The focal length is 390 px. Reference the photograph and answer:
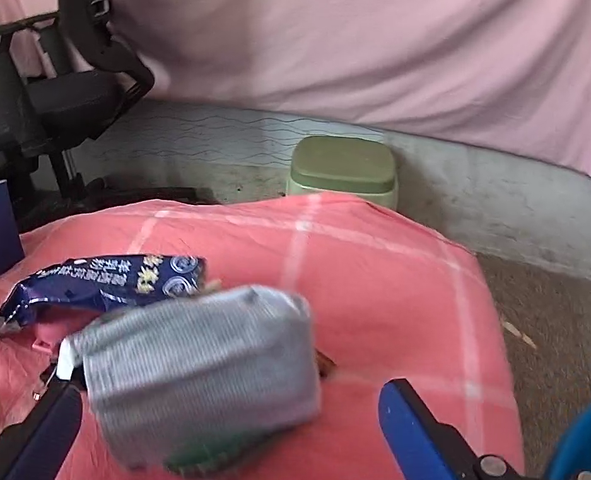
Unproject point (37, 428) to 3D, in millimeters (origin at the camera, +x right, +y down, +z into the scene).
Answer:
(-60, 44, 68)

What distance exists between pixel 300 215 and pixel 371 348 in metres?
0.111

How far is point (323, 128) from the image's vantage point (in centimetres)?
97.3

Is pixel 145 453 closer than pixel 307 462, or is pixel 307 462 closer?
pixel 145 453

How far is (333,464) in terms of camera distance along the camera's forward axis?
0.432 ft

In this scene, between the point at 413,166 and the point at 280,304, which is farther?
the point at 413,166

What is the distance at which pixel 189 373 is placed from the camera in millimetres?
113

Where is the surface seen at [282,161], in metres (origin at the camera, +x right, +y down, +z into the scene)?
(-0.033, -0.217, 1.064)

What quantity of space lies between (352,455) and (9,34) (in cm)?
70.5

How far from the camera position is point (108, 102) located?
672 mm

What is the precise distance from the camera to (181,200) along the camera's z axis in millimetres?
1153

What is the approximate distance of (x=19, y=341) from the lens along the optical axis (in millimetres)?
173

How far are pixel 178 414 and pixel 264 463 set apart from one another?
0.045m

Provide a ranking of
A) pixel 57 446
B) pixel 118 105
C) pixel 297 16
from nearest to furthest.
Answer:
pixel 57 446, pixel 118 105, pixel 297 16

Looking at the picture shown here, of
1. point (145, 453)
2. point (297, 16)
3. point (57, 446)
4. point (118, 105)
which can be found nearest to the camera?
point (57, 446)

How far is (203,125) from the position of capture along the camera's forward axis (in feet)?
3.434

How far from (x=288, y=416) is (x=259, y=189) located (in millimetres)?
1030

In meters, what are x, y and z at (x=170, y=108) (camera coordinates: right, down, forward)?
(-0.345, -0.386, 1.033)

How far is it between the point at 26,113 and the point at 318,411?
655mm

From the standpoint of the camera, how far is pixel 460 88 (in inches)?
30.67

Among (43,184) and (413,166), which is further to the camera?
(43,184)

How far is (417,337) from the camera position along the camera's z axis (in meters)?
0.188

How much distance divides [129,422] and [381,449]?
0.098 metres
